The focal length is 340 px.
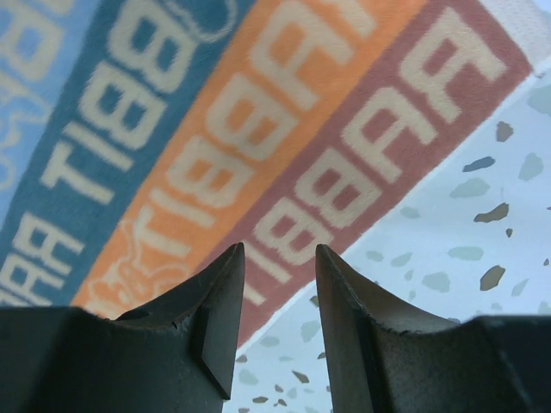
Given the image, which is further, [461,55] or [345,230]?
[345,230]

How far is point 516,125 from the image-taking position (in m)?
0.174

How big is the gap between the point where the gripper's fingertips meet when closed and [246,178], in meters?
0.063

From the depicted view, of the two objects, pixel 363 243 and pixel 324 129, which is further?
pixel 363 243

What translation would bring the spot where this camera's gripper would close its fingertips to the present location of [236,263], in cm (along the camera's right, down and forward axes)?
(-1.5, 0.1, -2.7)

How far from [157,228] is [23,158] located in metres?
0.088

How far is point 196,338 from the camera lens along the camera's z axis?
0.069 metres

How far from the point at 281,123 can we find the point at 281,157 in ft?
0.063

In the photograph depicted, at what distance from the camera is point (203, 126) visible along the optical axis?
0.602 ft

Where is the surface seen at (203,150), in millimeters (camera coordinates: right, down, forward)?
(-44, -34, 189)

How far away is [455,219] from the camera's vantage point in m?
0.200

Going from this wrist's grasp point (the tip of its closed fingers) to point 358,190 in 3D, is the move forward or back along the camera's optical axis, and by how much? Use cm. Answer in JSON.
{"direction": "forward", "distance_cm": 4.7}

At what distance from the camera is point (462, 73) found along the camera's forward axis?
6.48 inches

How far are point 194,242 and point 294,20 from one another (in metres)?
0.138

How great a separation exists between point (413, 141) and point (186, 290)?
14.4 cm

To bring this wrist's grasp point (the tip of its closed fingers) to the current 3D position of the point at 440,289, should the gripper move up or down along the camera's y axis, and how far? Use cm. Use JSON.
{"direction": "down", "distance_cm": 3.4}

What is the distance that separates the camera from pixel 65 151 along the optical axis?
19.5 cm

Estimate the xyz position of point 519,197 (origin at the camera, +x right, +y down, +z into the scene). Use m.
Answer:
(0.135, -0.008, 0.191)

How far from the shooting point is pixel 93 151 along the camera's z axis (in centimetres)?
19.4

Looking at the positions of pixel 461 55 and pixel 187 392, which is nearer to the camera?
pixel 187 392

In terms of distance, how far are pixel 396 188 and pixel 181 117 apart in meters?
0.126

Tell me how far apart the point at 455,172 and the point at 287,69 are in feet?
0.354

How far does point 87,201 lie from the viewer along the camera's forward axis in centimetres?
20.8

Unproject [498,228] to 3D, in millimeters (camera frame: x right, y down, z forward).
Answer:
(129, 10, 200)

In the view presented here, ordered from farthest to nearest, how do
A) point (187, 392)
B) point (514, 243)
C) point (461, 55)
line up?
point (514, 243) > point (461, 55) > point (187, 392)

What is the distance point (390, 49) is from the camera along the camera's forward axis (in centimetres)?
16.2

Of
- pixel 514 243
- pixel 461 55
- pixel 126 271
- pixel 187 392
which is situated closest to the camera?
pixel 187 392
